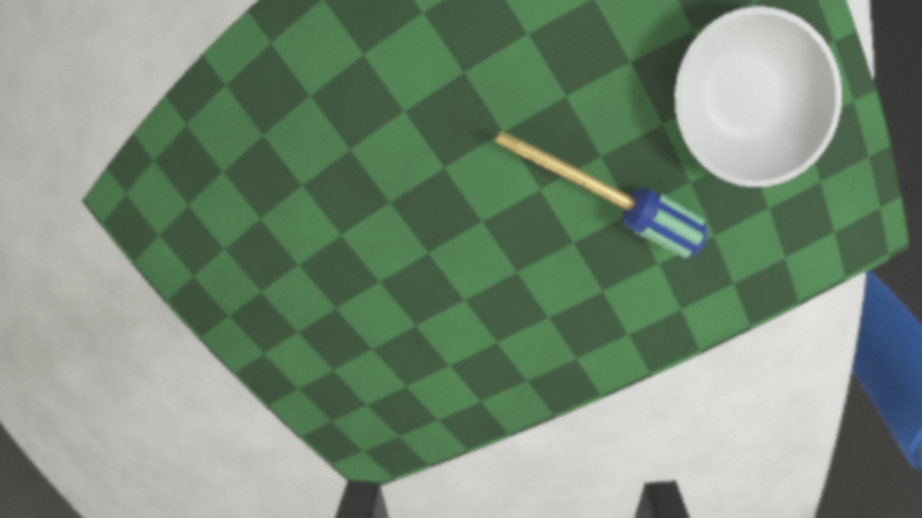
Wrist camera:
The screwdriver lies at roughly 252 millimeters from the camera.
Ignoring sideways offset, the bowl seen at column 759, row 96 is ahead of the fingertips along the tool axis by 172 millimeters.
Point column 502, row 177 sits 266 millimeters from the camera.
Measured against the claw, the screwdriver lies right.
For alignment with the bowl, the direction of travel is right.
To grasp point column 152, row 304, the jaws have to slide left.
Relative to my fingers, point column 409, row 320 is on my left.
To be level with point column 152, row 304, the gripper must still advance 190 millimeters.
